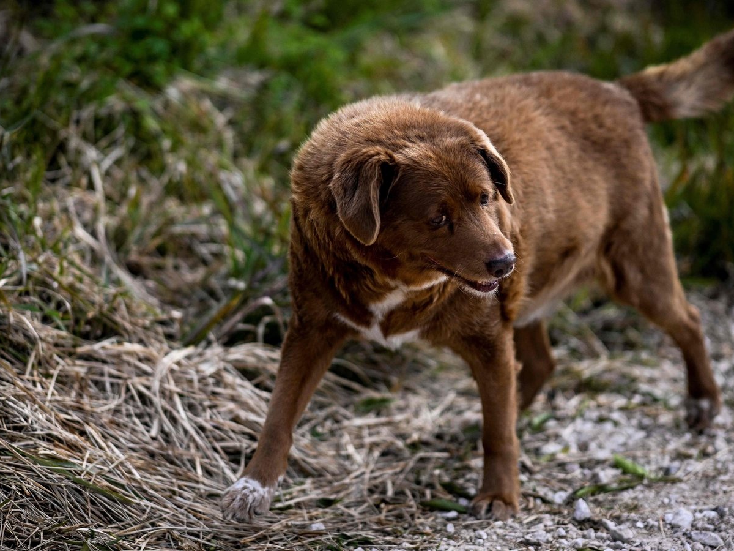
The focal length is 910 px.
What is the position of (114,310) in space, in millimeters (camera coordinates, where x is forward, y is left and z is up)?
(4382, 1213, -166)

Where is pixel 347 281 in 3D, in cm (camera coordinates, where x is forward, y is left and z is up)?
(343, 7, -2)

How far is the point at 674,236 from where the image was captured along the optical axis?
587 centimetres

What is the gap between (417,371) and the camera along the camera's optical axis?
503 cm

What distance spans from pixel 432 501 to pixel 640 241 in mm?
1637

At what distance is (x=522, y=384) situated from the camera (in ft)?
16.0

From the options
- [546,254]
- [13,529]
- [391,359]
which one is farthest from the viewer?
[391,359]

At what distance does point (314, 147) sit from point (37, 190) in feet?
6.04

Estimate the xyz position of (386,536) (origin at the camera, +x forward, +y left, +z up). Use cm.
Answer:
(357, -8, -102)

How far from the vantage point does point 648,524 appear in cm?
361

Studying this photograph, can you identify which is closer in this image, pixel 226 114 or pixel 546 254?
pixel 546 254

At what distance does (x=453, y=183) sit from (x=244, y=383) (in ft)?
5.33

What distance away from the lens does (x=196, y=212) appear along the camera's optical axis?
5.30 m

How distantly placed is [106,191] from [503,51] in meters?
4.04

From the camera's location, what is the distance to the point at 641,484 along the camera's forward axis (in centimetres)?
400

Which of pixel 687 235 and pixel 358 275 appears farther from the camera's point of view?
pixel 687 235

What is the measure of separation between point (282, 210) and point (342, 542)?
243 centimetres

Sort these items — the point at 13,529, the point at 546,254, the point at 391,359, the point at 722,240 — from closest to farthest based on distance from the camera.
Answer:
the point at 13,529
the point at 546,254
the point at 391,359
the point at 722,240

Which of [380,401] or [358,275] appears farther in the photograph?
[380,401]

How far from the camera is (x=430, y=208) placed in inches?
127

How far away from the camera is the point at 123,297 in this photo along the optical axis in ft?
14.6

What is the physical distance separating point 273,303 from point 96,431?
1100 millimetres

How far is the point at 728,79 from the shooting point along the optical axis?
4747 millimetres
